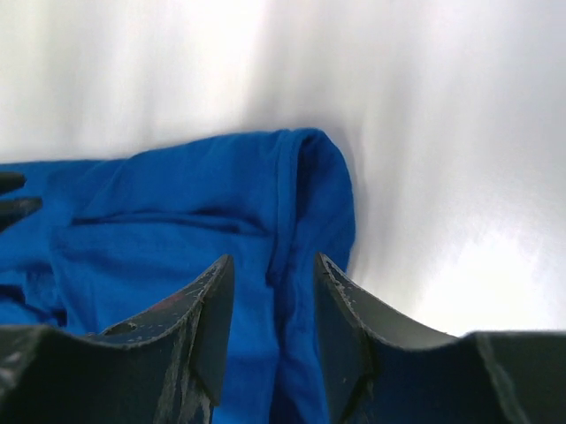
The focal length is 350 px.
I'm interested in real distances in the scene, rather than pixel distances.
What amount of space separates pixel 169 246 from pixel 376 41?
16.3cm

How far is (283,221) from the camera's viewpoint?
185mm

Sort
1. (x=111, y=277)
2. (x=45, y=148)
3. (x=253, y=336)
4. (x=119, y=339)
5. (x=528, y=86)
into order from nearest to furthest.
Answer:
(x=119, y=339)
(x=528, y=86)
(x=253, y=336)
(x=111, y=277)
(x=45, y=148)

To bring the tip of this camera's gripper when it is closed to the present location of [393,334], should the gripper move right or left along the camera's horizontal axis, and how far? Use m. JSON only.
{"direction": "right", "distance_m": 0.026}

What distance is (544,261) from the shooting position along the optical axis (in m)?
0.157

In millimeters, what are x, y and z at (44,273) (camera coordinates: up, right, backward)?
(-46, -188, -270)

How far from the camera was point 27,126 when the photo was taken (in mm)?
273

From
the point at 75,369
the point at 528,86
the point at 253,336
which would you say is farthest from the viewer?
the point at 253,336

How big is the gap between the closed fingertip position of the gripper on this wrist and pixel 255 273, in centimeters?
4.7

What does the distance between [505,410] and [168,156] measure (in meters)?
0.215

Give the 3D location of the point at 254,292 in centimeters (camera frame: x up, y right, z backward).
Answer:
(-4.4, -1.6, -19.5)

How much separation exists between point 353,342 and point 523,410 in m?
0.043

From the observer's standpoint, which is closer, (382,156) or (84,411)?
(84,411)

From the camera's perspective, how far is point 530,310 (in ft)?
0.531

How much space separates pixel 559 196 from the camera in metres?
0.152

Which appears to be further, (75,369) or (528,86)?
(528,86)

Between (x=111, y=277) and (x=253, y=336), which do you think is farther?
(x=111, y=277)

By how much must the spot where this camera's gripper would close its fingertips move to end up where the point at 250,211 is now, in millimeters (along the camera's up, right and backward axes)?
(22, -14, -47)

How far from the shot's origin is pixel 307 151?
0.597ft

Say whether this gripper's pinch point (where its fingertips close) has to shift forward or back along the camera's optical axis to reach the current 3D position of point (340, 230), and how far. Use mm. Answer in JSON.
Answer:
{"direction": "forward", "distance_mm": 35}

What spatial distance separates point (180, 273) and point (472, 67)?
0.190 metres

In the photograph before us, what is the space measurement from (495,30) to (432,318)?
0.140 m

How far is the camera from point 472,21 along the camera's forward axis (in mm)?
155

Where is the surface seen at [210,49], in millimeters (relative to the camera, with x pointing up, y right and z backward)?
(99, -43, -205)

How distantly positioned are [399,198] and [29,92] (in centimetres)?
28.6

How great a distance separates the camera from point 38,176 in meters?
0.262

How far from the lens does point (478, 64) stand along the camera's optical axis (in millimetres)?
157
